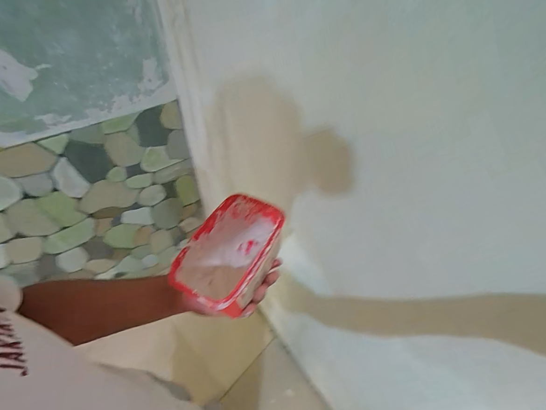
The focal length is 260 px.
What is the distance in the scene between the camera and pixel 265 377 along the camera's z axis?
1280 mm

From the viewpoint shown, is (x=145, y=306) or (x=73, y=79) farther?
(x=73, y=79)

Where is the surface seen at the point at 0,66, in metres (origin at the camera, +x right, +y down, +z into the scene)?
(-0.616, -0.313, 0.599)

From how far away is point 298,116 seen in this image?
0.94m

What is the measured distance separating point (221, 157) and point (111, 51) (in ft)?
1.80

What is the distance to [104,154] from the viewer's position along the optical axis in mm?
904

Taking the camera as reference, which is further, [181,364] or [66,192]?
[181,364]

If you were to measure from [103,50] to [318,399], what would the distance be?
155.7cm

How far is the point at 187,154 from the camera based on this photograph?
113.5 centimetres

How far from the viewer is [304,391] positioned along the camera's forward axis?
4.091ft

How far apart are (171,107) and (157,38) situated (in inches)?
9.60

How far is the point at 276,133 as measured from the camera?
1019mm

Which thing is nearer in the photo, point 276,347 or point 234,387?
point 234,387

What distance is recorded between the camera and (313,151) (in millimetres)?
1043

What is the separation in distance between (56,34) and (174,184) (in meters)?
0.65

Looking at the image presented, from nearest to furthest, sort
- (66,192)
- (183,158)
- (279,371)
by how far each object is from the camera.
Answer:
(66,192), (183,158), (279,371)

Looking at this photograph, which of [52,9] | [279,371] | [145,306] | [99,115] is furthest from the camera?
[279,371]

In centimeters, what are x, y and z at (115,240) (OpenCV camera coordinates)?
(-72.6, 16.2, 122.1)

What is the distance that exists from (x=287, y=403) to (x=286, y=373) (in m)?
0.12

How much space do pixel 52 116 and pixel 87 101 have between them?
0.329 feet

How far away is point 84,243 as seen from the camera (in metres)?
1.08

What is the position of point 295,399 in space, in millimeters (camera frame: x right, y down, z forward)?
(103, 900, 1230)

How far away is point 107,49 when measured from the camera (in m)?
0.70
